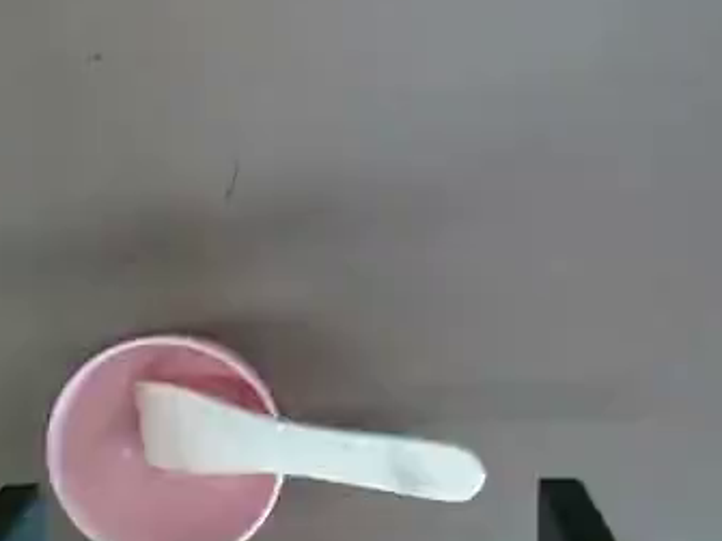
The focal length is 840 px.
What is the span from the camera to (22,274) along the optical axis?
0.467 m

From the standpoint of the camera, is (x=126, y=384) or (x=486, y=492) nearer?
(x=126, y=384)

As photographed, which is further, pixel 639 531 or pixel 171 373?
pixel 639 531

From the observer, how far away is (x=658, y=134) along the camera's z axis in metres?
0.449

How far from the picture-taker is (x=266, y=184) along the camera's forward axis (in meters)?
0.457

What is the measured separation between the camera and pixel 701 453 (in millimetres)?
484

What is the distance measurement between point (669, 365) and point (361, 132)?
0.215m

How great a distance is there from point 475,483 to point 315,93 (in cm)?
21.6

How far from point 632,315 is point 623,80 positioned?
5.10 inches

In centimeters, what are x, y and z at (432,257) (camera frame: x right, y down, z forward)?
(3.9, -0.8, 46.4)

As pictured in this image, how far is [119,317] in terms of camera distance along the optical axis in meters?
0.471

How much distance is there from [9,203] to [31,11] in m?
0.107

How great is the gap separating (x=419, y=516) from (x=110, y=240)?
235mm

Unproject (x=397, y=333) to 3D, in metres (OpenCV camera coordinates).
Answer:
(0.020, 0.034, 0.472)

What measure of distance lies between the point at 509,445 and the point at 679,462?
0.317 ft

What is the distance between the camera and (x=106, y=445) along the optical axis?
458 millimetres

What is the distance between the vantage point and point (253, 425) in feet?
1.395

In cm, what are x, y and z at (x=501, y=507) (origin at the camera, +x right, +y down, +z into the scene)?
(8.0, 13.4, 49.1)

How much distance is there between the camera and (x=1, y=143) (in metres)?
0.453

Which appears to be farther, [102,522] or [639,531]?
[639,531]

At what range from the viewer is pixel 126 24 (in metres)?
0.440
